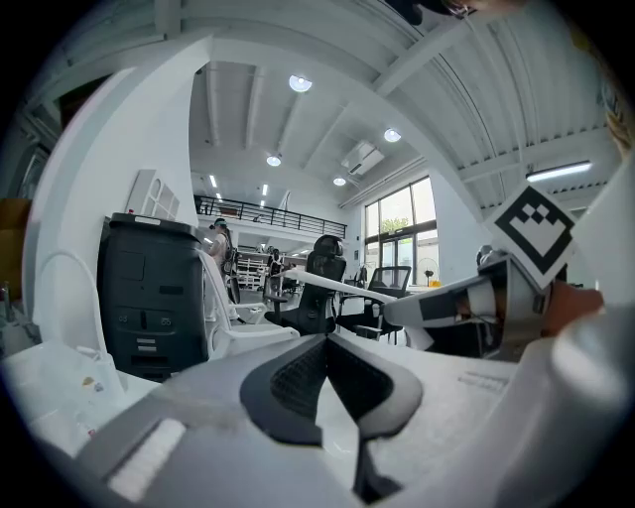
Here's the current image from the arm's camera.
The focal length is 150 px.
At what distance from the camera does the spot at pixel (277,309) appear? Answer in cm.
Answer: about 107.6 cm
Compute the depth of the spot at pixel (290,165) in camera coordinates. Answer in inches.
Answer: about 207.8 in
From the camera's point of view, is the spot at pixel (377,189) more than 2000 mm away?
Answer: yes
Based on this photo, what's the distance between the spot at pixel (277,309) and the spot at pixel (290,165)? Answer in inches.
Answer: about 230.6 in
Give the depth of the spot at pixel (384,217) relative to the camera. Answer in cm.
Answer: about 521.5 cm
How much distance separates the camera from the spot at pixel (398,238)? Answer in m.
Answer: about 4.670 m
